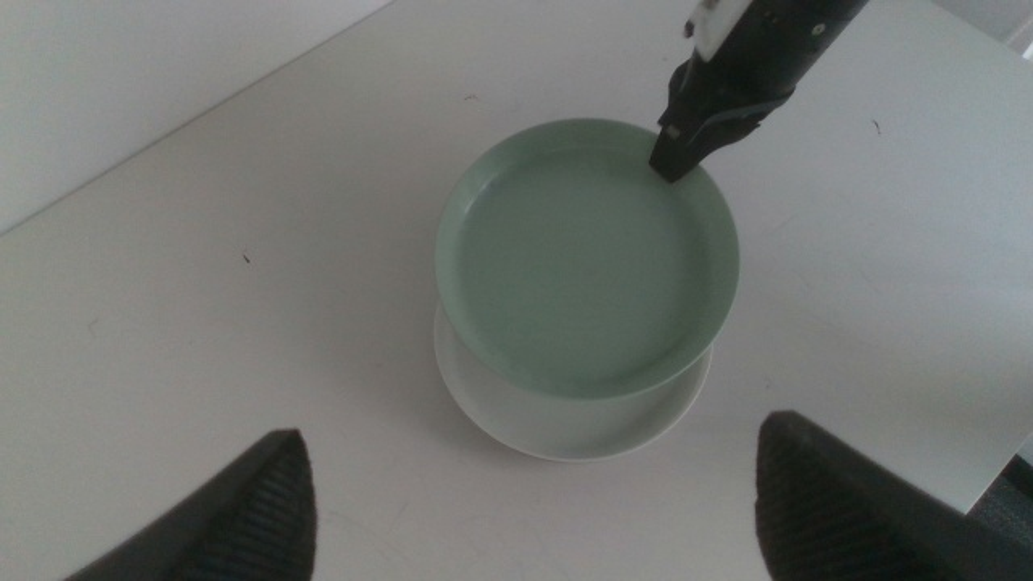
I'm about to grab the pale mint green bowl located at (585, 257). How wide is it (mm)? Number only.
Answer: 178
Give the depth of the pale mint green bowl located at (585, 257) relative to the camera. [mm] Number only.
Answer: 457
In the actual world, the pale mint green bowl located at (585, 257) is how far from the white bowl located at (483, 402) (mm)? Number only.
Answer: 119
